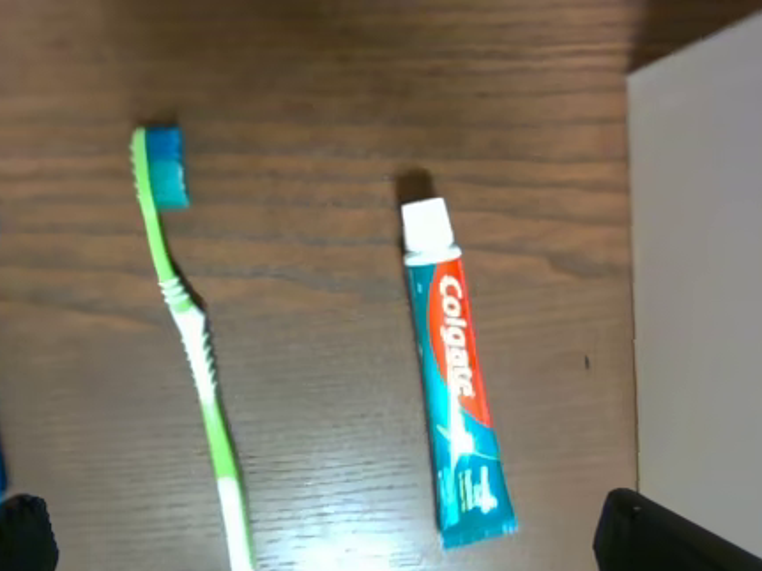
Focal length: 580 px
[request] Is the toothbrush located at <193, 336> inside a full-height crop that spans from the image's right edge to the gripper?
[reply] No.
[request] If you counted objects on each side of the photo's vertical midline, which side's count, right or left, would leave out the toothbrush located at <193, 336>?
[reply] Right.
